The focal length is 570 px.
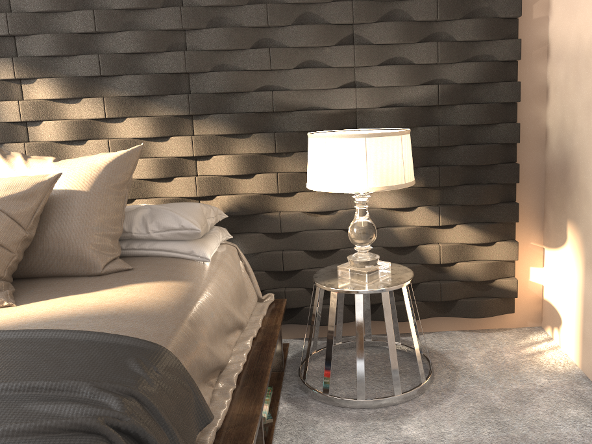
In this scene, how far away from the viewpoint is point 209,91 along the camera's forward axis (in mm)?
2778

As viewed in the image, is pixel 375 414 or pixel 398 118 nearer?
pixel 375 414

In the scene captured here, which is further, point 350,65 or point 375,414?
point 350,65

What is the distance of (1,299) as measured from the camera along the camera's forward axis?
1.91m

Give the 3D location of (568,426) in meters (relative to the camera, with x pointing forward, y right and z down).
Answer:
(2.07, 1.02, 0.76)

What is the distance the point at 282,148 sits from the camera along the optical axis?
9.16 feet

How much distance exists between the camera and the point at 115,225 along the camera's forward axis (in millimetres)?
2312

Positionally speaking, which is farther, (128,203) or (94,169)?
(128,203)

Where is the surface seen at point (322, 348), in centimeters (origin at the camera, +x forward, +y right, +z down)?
(283, 13, 63)

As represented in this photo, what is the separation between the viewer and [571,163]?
248 cm

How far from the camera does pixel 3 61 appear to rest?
110 inches

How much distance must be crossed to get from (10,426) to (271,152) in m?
1.84

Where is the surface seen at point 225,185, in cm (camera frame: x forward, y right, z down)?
(287, -35, -18)

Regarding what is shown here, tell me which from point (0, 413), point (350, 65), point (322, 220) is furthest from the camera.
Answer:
point (322, 220)

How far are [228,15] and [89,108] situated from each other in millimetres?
802

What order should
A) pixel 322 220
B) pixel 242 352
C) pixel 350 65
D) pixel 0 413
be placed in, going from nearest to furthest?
pixel 0 413 < pixel 242 352 < pixel 350 65 < pixel 322 220

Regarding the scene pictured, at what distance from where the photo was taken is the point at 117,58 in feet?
9.07

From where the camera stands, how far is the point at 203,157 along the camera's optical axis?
113 inches

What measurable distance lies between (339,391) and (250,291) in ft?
2.10

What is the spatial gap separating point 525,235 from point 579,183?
55 cm

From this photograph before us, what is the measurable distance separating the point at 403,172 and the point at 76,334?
131cm

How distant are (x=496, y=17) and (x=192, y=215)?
1.69 m

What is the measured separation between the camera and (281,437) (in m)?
2.17
